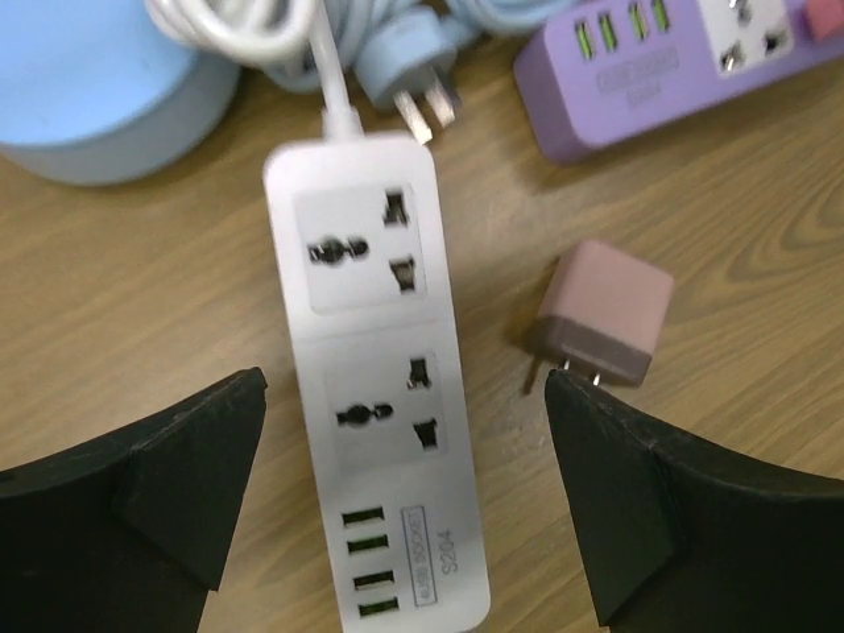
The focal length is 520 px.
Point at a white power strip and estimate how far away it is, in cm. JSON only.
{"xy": [376, 383], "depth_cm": 15.3}
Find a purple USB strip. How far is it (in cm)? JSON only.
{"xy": [660, 67], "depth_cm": 18.4}
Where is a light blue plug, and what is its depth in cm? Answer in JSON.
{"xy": [409, 73], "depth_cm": 18.1}
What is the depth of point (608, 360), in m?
0.182
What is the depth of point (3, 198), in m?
0.186
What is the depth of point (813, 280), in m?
0.223
